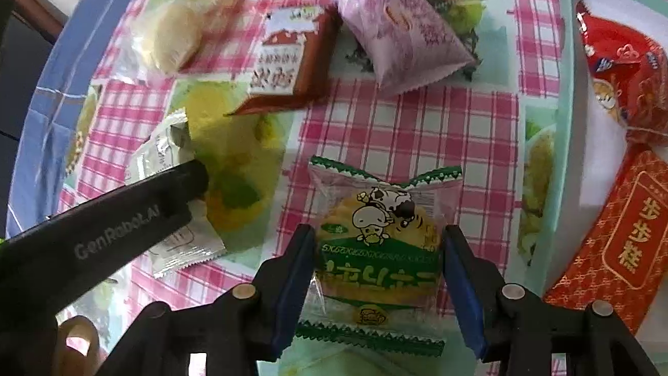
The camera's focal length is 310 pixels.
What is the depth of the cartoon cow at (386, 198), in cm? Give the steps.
Actual size ≈ 1.9 cm
Edge pixels: (371, 189), (414, 216)
Size in the image = √((414 - 371)² + (216 - 189)²) = 51 px
Depth = focal length · actual size / size in the image = 310 · 1.9 / 51 = 11.5 cm
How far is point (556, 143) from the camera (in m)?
0.143
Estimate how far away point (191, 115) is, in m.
0.197
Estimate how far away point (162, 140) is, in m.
0.147
